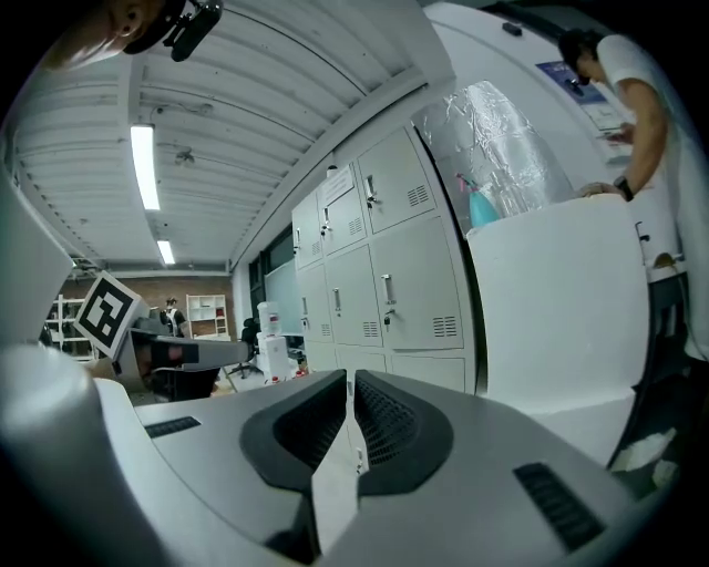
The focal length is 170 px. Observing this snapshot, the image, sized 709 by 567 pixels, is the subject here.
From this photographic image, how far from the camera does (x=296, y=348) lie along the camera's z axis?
9.482 ft

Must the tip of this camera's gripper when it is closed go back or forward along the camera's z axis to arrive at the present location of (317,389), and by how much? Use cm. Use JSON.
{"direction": "back", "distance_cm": 2.6}

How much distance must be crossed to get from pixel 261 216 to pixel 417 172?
107.78 inches

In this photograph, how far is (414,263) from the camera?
54.6 centimetres

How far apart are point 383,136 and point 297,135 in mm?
1367

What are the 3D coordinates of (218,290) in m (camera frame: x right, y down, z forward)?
(-3.626, 0.075, 3.931)

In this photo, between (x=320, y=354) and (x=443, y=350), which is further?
(x=320, y=354)

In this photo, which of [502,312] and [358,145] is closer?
[502,312]

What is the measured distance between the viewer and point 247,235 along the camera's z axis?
3013mm

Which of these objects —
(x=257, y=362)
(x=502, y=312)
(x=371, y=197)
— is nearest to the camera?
(x=502, y=312)

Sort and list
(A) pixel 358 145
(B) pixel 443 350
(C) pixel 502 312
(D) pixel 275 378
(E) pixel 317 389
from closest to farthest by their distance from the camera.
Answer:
(E) pixel 317 389, (C) pixel 502 312, (B) pixel 443 350, (A) pixel 358 145, (D) pixel 275 378

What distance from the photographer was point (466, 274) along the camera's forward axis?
1.487 feet

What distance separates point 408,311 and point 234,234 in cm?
374.5

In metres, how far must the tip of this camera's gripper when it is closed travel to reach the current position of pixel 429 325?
0.490

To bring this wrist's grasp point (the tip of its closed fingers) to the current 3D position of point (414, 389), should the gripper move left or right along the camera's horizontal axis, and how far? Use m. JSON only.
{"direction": "right", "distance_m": 0.042}

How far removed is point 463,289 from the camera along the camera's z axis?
1.454 feet

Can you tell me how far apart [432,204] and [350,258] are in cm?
39.9

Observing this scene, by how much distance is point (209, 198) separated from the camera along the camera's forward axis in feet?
6.054

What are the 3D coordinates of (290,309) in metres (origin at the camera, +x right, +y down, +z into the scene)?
(-0.978, 0.355, 2.651)

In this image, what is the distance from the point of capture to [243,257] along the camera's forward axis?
3.612m

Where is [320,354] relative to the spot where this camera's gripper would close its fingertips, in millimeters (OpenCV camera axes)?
(-161, 327, 799)

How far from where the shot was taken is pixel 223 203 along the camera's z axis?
203.7cm

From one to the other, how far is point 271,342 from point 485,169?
2361mm

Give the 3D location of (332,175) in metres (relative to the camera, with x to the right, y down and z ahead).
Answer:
(-0.096, -0.618, 0.817)

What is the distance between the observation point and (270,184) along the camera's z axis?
1.976 m

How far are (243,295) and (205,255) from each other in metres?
1.484

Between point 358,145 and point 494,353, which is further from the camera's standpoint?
point 358,145
